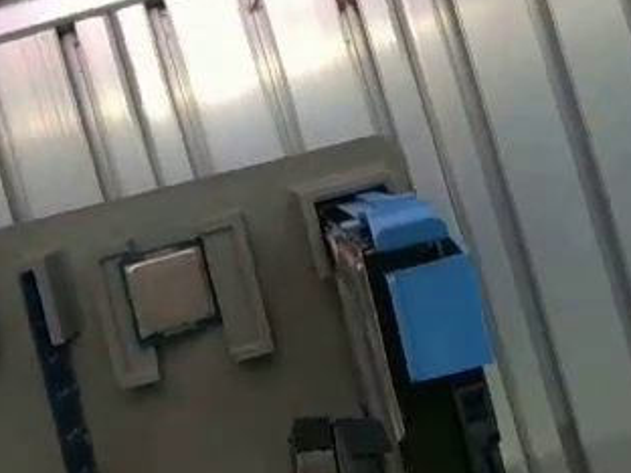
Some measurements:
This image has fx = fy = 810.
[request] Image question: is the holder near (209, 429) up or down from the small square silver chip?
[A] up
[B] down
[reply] [B] down
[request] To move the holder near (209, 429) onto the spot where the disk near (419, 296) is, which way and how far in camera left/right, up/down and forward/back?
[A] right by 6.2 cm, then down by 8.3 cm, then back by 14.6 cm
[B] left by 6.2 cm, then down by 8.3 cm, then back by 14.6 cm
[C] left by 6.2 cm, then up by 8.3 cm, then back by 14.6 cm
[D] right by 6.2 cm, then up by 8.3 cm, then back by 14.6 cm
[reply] [D] right by 6.2 cm, then up by 8.3 cm, then back by 14.6 cm
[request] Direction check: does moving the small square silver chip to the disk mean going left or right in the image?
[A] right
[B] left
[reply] [A] right
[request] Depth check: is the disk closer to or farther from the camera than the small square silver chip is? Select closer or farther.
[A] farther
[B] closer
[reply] [B] closer
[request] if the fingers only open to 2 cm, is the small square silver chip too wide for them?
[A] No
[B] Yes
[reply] [B] Yes
